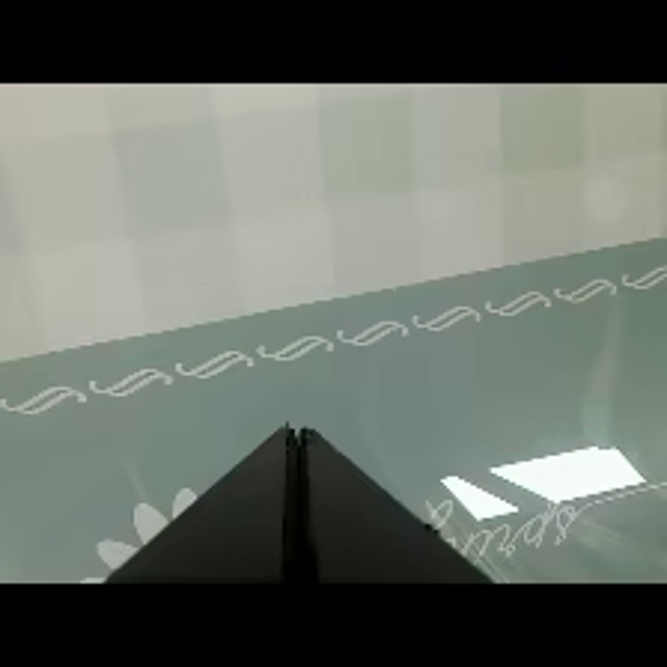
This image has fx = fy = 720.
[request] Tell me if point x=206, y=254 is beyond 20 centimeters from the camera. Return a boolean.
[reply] True
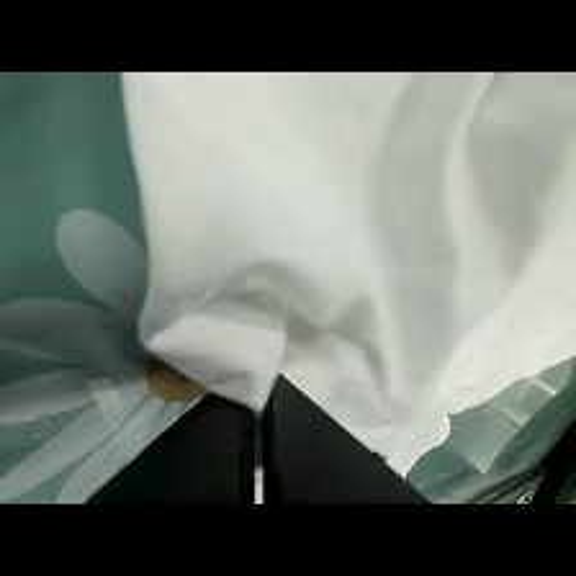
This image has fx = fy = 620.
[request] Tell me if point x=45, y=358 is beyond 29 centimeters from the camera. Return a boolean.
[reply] False
